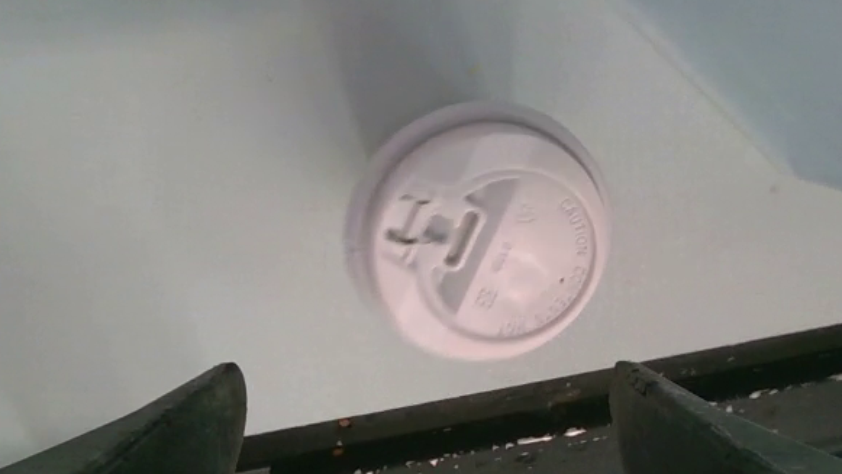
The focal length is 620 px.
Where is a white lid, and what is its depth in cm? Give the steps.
Location: (478, 219)
Endpoints: (387, 315), (577, 143)
Size in the image = √((577 − 387)² + (315 − 143)²) = 256 px
Physical size ≈ 8.2 cm
Depth = focal length × physical size / size in the image = 620 × 8.2 / 256 = 19.9 cm
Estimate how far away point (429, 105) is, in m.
0.28
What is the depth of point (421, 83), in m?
0.28
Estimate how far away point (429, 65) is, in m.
0.28
